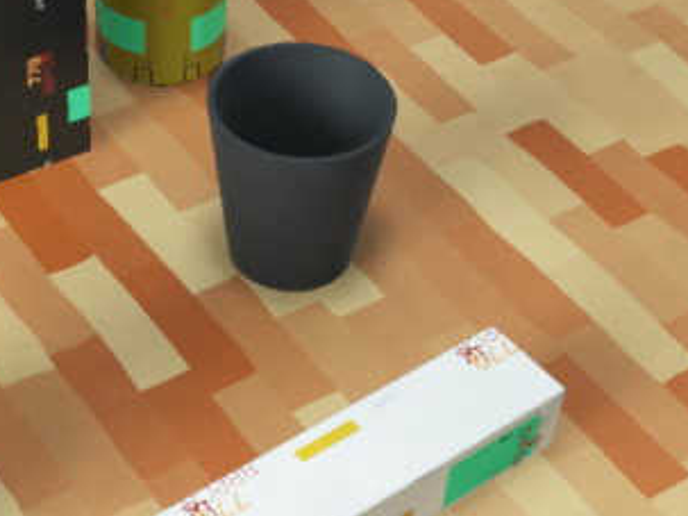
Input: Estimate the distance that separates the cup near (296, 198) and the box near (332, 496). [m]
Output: 0.141 metres
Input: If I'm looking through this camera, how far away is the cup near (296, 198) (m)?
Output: 0.734 metres
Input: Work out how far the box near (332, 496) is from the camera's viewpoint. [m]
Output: 0.657 metres
